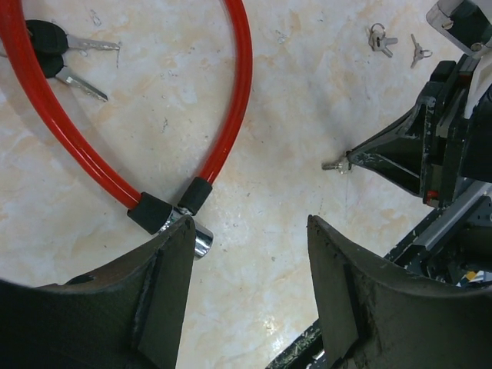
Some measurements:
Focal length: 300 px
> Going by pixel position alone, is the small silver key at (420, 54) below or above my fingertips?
above
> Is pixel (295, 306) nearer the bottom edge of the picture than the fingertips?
yes
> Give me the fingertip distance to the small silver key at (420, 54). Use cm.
37.9
